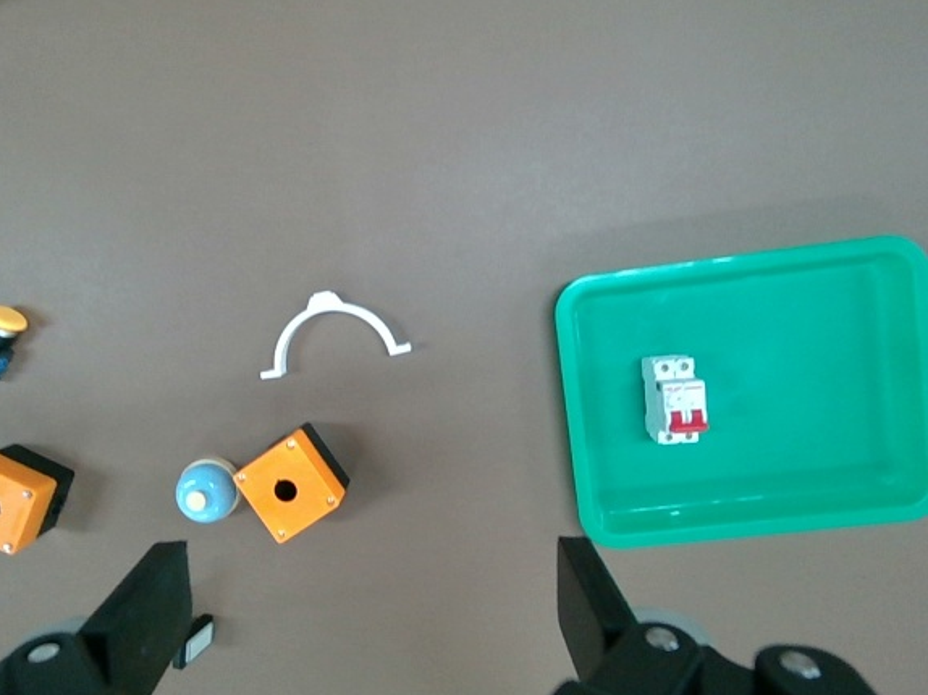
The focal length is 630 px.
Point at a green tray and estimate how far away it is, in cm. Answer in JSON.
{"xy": [804, 340], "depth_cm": 58.8}
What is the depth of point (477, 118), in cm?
59.6
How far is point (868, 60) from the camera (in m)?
0.56
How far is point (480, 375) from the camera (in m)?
0.62
